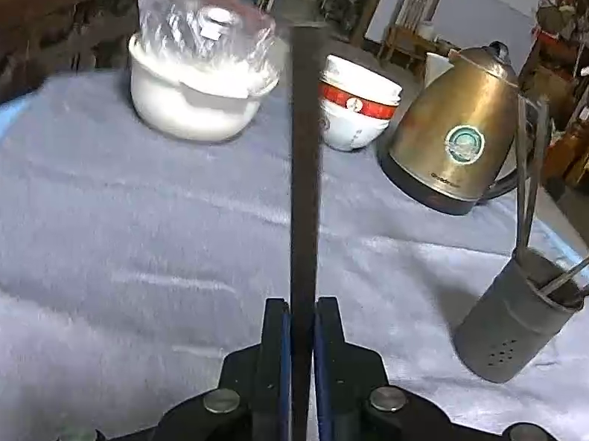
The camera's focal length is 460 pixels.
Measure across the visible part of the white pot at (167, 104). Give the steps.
Real size: about 14.5 cm
Edge pixels: (130, 77), (252, 118)
Size in the image = sqrt((252 - 130)^2 + (118 - 77)^2) = 129 px
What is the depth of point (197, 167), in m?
0.477
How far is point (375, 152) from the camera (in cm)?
68.3
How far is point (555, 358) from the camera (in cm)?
41.3
